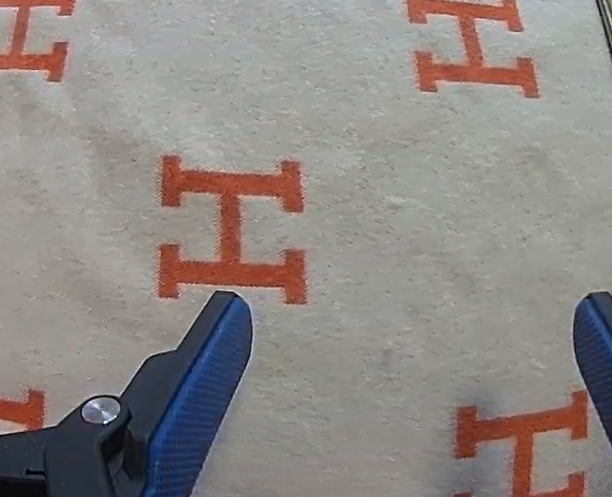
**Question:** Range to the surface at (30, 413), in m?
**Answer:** The camera is 0.160 m from the surface at (30, 413).

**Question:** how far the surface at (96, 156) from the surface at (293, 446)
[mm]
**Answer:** Close to 111 mm.

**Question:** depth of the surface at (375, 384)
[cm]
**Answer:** Close to 16.5 cm.

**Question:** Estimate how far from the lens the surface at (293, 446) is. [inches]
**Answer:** The depth is 6.3 in.

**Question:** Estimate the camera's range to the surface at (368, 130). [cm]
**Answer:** I'd estimate 18.0 cm.

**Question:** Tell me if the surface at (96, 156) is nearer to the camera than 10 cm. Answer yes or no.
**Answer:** No

